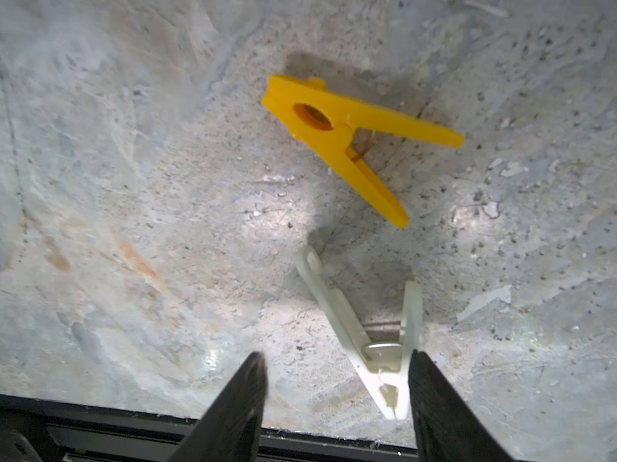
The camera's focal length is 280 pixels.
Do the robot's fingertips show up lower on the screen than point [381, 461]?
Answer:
no
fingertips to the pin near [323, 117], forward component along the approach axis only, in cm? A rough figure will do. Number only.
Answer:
2
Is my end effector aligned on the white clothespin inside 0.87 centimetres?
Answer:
no
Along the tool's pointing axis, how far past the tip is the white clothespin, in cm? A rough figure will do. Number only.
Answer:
1
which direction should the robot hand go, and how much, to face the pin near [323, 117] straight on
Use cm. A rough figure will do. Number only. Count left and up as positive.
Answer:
0, 7
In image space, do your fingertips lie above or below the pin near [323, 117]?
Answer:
below
